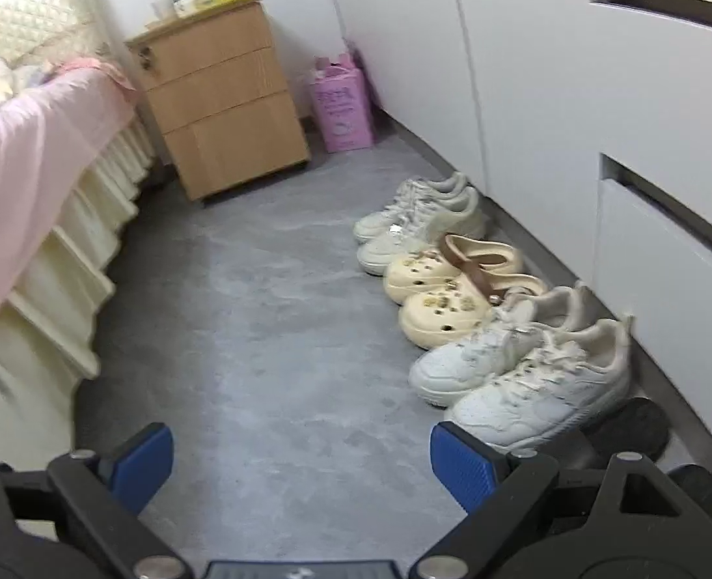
Prompt: Camera distance of point [529, 147], in inches? No need to be exact.
Response: 28in

Prompt: Range to point [681, 304], in inches? No need to be exact.
Response: 18in

Prompt: Give me the direct distance from point [474, 531] to point [681, 304]. I need it in inches. No need to be exact.
Response: 21in

